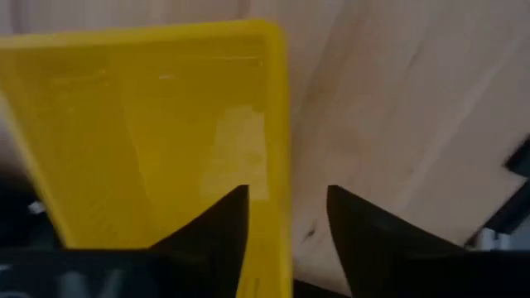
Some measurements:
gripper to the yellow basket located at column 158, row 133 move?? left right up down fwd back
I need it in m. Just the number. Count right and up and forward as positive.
-0.085, 0.004, 0.081
